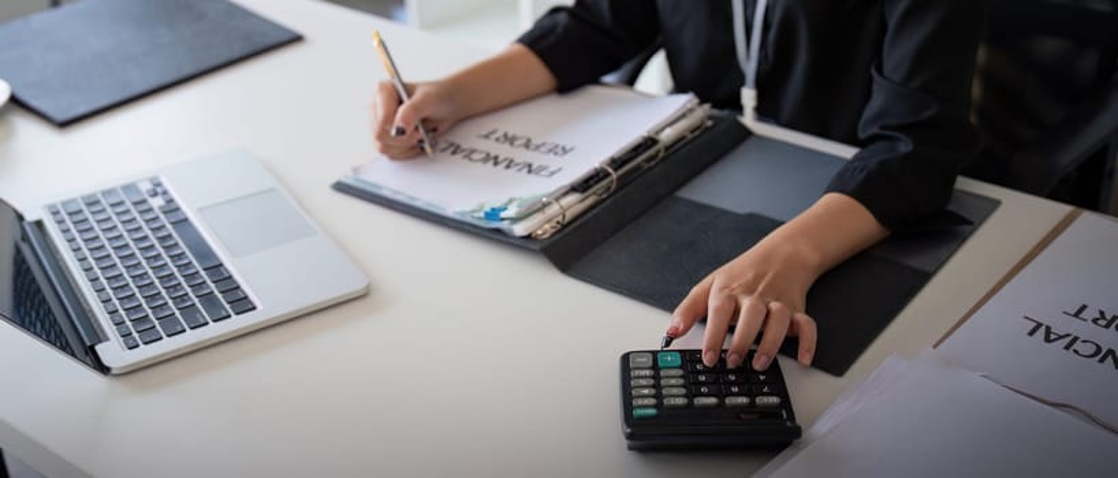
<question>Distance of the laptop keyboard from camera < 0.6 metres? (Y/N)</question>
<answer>N.</answer>
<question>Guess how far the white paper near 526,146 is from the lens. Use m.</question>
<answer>1.41</answer>
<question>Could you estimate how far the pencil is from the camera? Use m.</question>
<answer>1.43</answer>
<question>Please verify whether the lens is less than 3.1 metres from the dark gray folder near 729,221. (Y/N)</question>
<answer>Y.</answer>
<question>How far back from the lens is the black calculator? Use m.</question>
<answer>1.10</answer>
